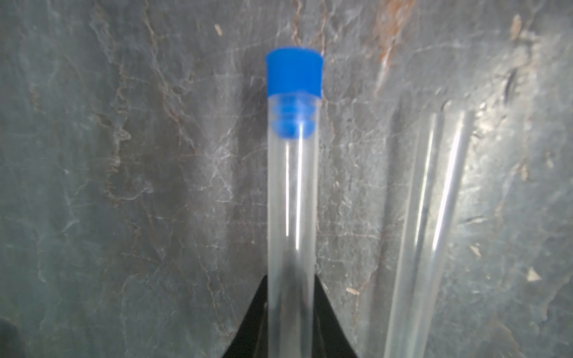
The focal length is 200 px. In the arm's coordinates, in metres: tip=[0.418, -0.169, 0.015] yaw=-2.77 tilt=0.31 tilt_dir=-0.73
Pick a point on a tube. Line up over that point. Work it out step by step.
Tube: at (422, 246)
Where the gripper would land: (290, 283)
Error right in the picture ≈ 0.056 m
Error up in the picture ≈ 0.023 m
Picture right, in the arm's axes = (cos(yaw), sin(yaw)) = (cos(-2.77), sin(-2.77)) = (-0.932, -0.363)
Picture up, in the arm's axes = (-sin(yaw), cos(yaw)) = (0.363, -0.932)
Move = error right * picture right + error up * picture up = 0.056 * (-0.932, -0.363) + 0.023 * (0.363, -0.932) = (-0.044, -0.042) m
Goal = tip + move = (0.418, -0.169) + (-0.044, -0.042) = (0.374, -0.211) m
Distance to move = sqrt((-0.044)^2 + (-0.042)^2) = 0.061 m
Lined up before moving (within 0.02 m)? 0.061 >= 0.02, so no
